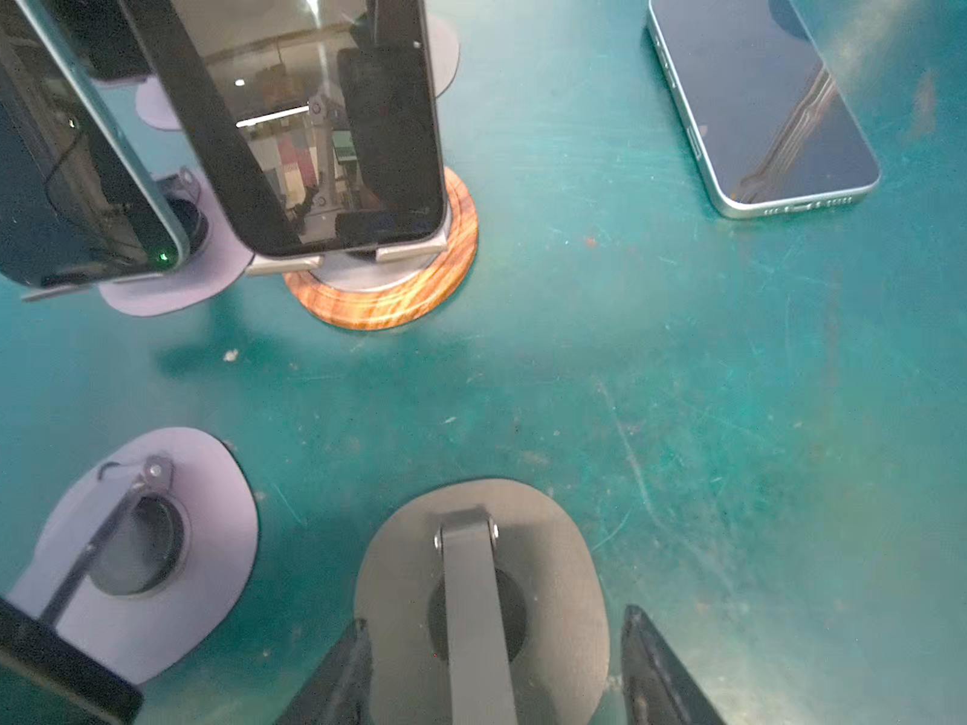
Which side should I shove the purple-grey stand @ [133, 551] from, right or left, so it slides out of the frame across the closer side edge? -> Right.
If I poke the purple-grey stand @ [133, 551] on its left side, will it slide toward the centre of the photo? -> Yes.
